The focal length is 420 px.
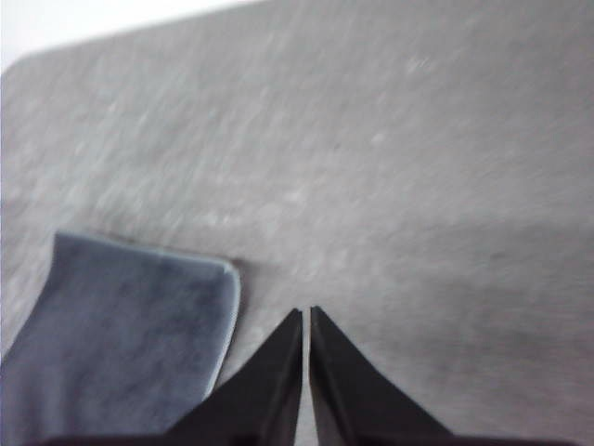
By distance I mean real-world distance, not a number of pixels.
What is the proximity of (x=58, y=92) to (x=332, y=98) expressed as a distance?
51.6 cm

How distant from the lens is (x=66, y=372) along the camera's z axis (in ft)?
1.20

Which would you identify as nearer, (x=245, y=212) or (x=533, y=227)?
(x=533, y=227)

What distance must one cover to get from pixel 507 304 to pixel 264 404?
0.23m

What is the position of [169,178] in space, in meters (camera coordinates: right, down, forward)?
(-0.148, -0.047, 0.460)

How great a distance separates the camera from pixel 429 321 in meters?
0.27

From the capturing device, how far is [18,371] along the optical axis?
1.276ft

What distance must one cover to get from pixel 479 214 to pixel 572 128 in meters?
0.09

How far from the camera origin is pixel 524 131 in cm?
32.0

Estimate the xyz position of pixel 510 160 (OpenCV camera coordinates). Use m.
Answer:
(0.152, -0.046, 0.313)

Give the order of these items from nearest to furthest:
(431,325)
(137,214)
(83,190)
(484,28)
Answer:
(431,325)
(484,28)
(137,214)
(83,190)

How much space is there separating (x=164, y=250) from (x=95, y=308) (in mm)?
83

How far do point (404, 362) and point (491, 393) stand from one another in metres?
0.05

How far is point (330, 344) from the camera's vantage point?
0.10 metres

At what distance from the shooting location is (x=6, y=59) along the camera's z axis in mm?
865

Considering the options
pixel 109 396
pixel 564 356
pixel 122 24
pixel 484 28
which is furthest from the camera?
pixel 122 24

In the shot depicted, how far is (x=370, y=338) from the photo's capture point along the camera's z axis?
28.3 cm

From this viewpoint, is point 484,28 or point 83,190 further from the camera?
point 83,190

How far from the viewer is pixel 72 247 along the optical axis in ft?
1.43

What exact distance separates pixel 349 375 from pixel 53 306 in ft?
1.40

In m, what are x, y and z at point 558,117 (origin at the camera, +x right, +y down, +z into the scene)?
(0.189, -0.078, 0.316)

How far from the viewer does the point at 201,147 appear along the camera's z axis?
0.47 m

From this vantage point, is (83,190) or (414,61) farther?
(83,190)
